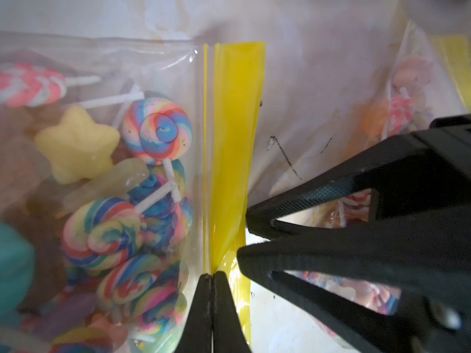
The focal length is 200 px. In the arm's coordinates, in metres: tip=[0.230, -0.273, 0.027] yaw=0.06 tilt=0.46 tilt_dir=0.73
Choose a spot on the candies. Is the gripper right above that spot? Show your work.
Candies: pixel (112, 186)
Where the gripper would land: (198, 267)
Gap right in the image ~ -0.038 m
Gap up in the image ~ 0.049 m
Image right, in the arm's axes = (cos(yaw), sin(yaw)) = (cos(0.06), sin(0.06)) = (0.998, 0.060)
Image up, in the arm's axes = (-sin(yaw), cos(yaw)) = (-0.060, 0.998)
Move = gap right * image right + gap up * image up = -0.038 * (0.998, 0.060) + 0.049 * (-0.060, 0.998) = (-0.041, 0.047) m
New position = tip + move = (0.230, -0.273) + (-0.041, 0.047) = (0.189, -0.226) m
Length of the move = sqrt((-0.041)**2 + 0.047**2) = 0.062 m
Lined up (within 0.02 m)? 0.062 >= 0.02, so no
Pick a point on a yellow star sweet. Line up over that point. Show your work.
Yellow star sweet: pixel (78, 147)
Where the gripper would land: (198, 267)
Gap right in the image ~ -0.047 m
Gap up in the image ~ 0.063 m
Image right, in the arm's axes = (cos(yaw), sin(yaw)) = (cos(0.06), sin(0.06)) = (0.998, 0.060)
Image up, in the arm's axes = (-sin(yaw), cos(yaw)) = (-0.060, 0.998)
Move = gap right * image right + gap up * image up = -0.047 * (0.998, 0.060) + 0.063 * (-0.060, 0.998) = (-0.051, 0.060) m
New position = tip + move = (0.230, -0.273) + (-0.051, 0.060) = (0.179, -0.213) m
Length of the move = sqrt((-0.051)**2 + 0.060**2) = 0.079 m
Already lined up (within 0.02 m)? 0.079 >= 0.02, so no
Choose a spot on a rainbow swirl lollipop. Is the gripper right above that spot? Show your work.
Rainbow swirl lollipop: pixel (158, 130)
Where the gripper would land: (198, 267)
Gap right in the image ~ -0.020 m
Gap up in the image ~ 0.068 m
Image right, in the arm's axes = (cos(yaw), sin(yaw)) = (cos(0.06), sin(0.06)) = (0.998, 0.060)
Image up, in the arm's axes = (-sin(yaw), cos(yaw)) = (-0.060, 0.998)
Move = gap right * image right + gap up * image up = -0.020 * (0.998, 0.060) + 0.068 * (-0.060, 0.998) = (-0.024, 0.067) m
New position = tip + move = (0.230, -0.273) + (-0.024, 0.067) = (0.206, -0.206) m
Length of the move = sqrt((-0.024)**2 + 0.067**2) = 0.071 m
Lined up (within 0.02 m)? 0.071 >= 0.02, so no
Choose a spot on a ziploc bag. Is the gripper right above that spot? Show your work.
Ziploc bag: pixel (193, 78)
Where the gripper would land: (198, 267)
Gap right in the image ~ -0.003 m
Gap up in the image ~ 0.089 m
Image right, in the arm's axes = (cos(yaw), sin(yaw)) = (cos(0.06), sin(0.06)) = (0.998, 0.060)
Image up, in the arm's axes = (-sin(yaw), cos(yaw)) = (-0.060, 0.998)
Move = gap right * image right + gap up * image up = -0.003 * (0.998, 0.060) + 0.089 * (-0.060, 0.998) = (-0.008, 0.089) m
New position = tip + move = (0.230, -0.273) + (-0.008, 0.089) = (0.222, -0.184) m
Length of the move = sqrt((-0.008)**2 + 0.089**2) = 0.089 m
Lined up (within 0.02 m)? 0.089 >= 0.02, so no
